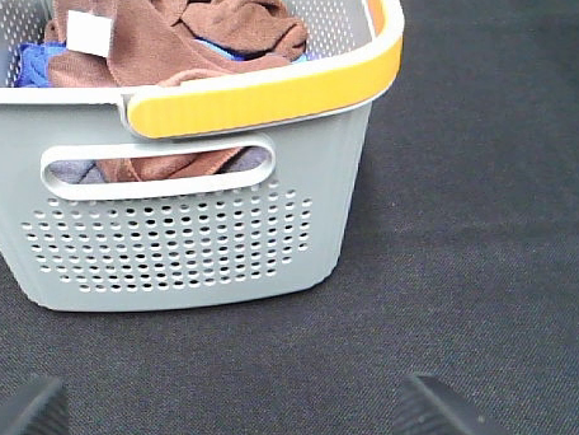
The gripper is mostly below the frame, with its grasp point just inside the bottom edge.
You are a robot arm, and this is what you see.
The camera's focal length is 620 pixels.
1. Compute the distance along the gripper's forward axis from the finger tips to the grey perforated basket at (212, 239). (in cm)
25.7
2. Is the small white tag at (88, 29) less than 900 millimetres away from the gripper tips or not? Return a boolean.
True
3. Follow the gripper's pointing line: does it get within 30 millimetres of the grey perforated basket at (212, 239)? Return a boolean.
False
